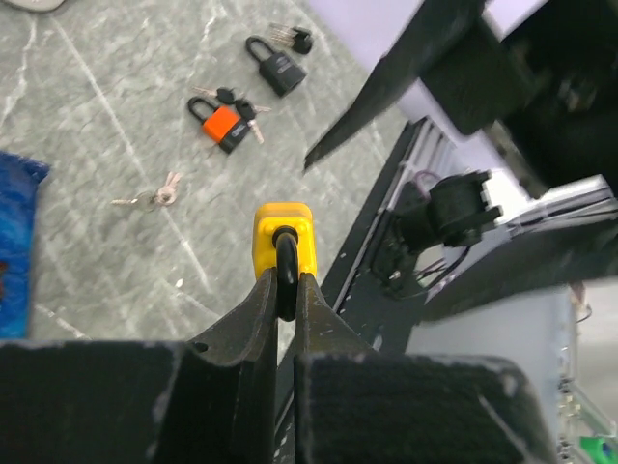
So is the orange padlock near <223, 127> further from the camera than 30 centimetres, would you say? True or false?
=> True
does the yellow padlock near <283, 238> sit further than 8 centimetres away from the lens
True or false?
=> True
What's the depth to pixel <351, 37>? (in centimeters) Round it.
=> 68 centimetres
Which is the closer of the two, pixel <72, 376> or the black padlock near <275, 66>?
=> Pixel <72, 376>
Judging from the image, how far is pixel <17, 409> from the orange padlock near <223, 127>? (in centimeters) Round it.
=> 42 centimetres
